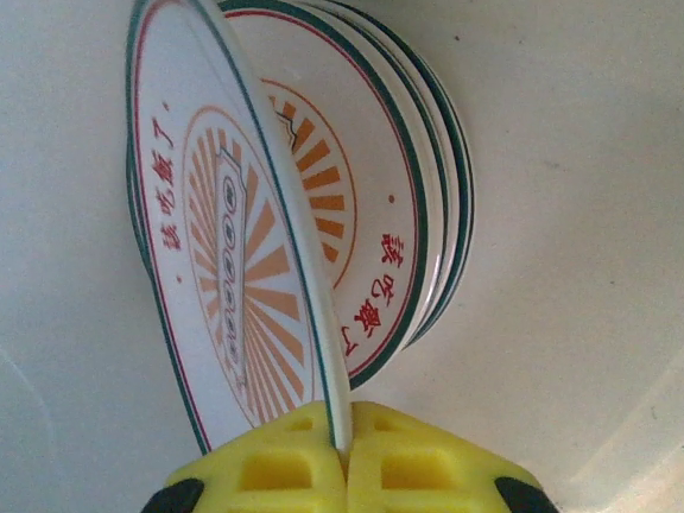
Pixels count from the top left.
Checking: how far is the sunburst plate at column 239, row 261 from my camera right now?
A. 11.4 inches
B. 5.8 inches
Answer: B
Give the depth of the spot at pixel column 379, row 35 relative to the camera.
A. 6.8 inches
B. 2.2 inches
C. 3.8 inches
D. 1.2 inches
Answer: A
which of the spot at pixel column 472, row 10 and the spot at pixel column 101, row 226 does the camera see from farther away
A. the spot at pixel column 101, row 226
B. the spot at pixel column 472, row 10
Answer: A
